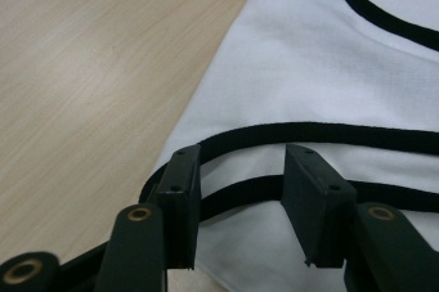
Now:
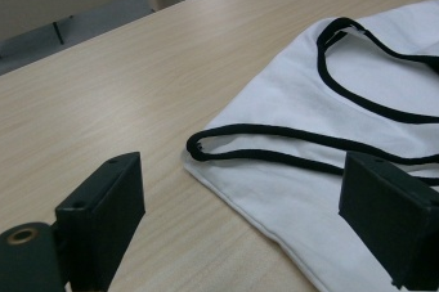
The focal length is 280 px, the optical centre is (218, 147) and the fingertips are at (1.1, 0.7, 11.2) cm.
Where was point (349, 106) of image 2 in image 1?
[415, 55]
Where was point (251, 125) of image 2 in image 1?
[246, 130]
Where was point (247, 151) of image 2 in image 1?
[248, 185]
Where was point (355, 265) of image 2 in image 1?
out of view
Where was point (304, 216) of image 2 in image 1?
out of view
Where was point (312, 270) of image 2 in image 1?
out of view
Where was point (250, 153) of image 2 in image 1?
[254, 191]
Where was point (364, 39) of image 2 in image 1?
out of view
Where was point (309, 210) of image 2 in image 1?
out of view
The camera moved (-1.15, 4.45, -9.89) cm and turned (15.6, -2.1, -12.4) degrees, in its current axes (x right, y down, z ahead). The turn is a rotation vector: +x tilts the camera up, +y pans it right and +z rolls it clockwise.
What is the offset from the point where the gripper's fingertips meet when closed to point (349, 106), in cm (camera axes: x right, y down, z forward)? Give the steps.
Same point in image 1: (415, 55)
Lens distortion: small
Corrected for the turn = (415, 55) rotated by (-15.6, 2.1, 12.4) degrees = (431, 177)
Parallax in x = 431 - 349 = 82 px
Pixels from centre = 431 - 218 = 213 px
Depth = (focal length * move right - pixels from centre * move ahead) / parallax = (280 * (-1.15) - 213 * (-9.89)) / 82 = (-322 - (-2106.57)) / 82 = 1784.57 / 82 = 21.8 cm
Right of the camera = (x - centre x) * depth / focal length = (349 - 218) * 21.8 / 280 = 10.2 cm
Down from the camera = (y - centre y) * depth / focal length = (106 - 147) * 21.8 / 280 = -3.2 cm
Offset = (right, down, depth) - fingertips = (10.2, -3.2, 21.8) - (1.1, 0.7, 11.2) = (9.1, -3.9, 10.6) cm
Between the fingers? no
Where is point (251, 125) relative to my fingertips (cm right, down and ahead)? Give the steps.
Same point in image 1: (246, 130)
Lens distortion: small
Corrected for the turn = (246, 130) rotated by (-15.6, 2.1, 12.4) degrees = (252, 214)
Parallax in y = 214 - 125 = 89 px
Pixels from centre = 214 - 147 = 67 px
Depth = (focal length * move down - pixels from centre * move ahead) / parallax = (280 * 4.45 - 67 * (-9.89)) / 89 = (1246 - (-662.63)) / 89 = 1908.63 / 89 = 21.4 cm
Right of the camera = (x - centre x) * depth / focal length = (251 - 218) * 21.4 / 280 = 2.5 cm
Down from the camera = (y - centre y) * depth / focal length = (125 - 147) * 21.4 / 280 = -1.7 cm
Offset = (right, down, depth) - fingertips = (2.5, -1.7, 21.4) - (1.1, 0.7, 11.2) = (1.4, -2.4, 10.2) cm
Between the fingers? no
